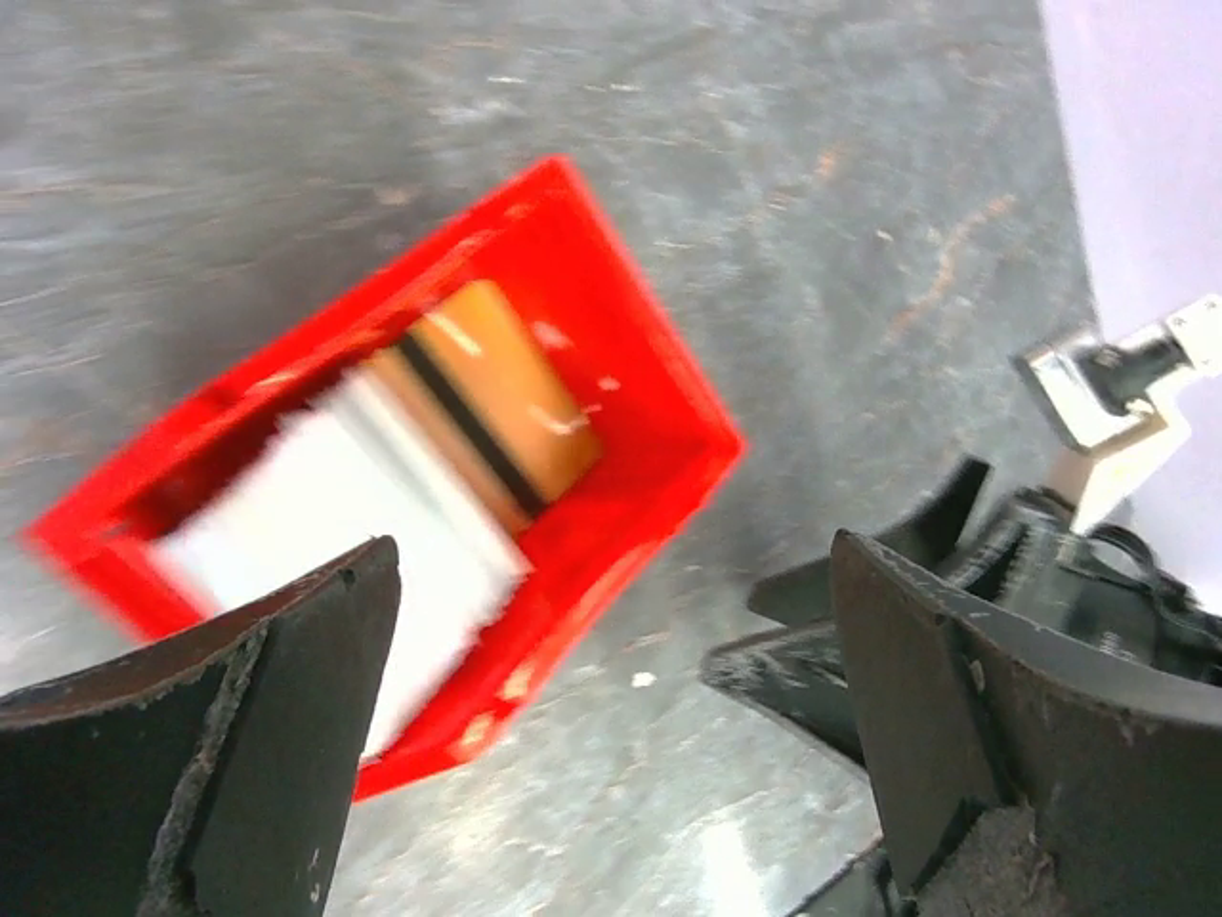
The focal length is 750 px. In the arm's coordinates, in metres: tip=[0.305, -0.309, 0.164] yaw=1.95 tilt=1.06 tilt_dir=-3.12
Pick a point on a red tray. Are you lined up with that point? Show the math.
Red tray: at (537, 237)
Spot straight below the gripper: (445, 549)
Offset right in the picture ≈ 0.026 m
Offset up in the picture ≈ 0.104 m
Picture right, in the arm's axes = (cos(yaw), sin(yaw)) = (cos(1.95), sin(1.95)) = (-0.370, 0.929)
Picture up, in the arm's axes = (-sin(yaw), cos(yaw)) = (-0.929, -0.370)
Move = offset right · picture right + offset up · picture up = 0.026 · (-0.370, 0.929) + 0.104 · (-0.929, -0.370) = (-0.106, -0.014) m
Goal = tip + move = (0.305, -0.309) + (-0.106, -0.014) = (0.199, -0.323) m
Distance to move = √((-0.106)² + (-0.014)²) = 0.107 m
Lined up (within 0.02 m)? 0.107 ≥ 0.02, so no
